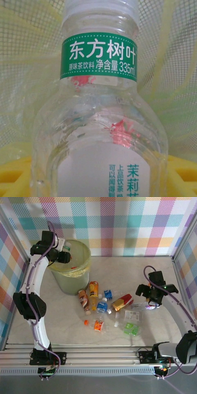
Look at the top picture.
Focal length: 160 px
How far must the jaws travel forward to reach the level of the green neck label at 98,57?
7 millimeters

